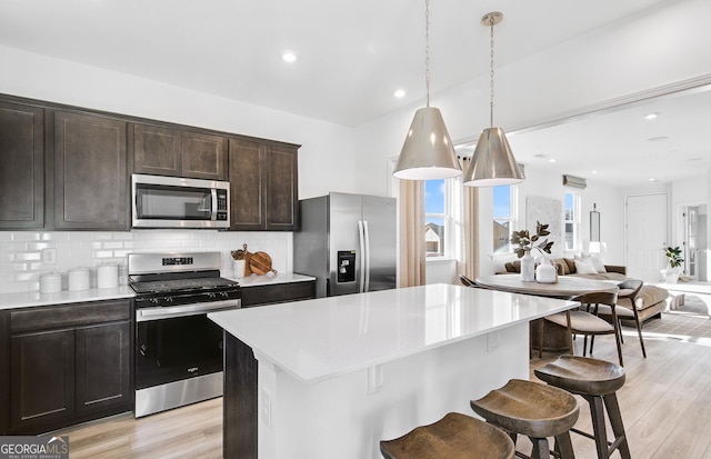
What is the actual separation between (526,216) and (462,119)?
441 centimetres

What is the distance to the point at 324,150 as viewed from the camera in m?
4.61

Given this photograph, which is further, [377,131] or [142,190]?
[377,131]

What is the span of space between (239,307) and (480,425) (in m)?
2.29

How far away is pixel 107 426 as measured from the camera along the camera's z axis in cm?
262

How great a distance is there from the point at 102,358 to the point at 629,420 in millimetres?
3798

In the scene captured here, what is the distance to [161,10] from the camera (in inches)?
92.7

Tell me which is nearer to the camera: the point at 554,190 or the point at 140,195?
the point at 140,195

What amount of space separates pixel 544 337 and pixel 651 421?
1.52m

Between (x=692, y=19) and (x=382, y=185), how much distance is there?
9.31ft

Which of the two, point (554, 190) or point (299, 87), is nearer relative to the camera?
point (299, 87)

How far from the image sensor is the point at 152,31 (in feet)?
8.51

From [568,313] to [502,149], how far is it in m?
1.95

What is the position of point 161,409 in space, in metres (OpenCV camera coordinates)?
(-1.47, 1.36, 2.80)

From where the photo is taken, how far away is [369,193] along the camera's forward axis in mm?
4582

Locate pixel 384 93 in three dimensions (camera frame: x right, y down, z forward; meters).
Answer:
(0.29, -1.36, 3.71)

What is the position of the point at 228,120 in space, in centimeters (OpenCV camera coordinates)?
(-132, -113, 385)

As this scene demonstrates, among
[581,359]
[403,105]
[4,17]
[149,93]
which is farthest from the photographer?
[403,105]

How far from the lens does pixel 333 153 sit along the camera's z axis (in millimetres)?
4684

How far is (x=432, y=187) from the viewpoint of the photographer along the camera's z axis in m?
5.54

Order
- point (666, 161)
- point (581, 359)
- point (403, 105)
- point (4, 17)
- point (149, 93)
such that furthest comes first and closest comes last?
point (666, 161), point (403, 105), point (149, 93), point (4, 17), point (581, 359)

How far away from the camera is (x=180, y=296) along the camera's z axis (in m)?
2.87

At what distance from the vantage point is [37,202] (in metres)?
2.64
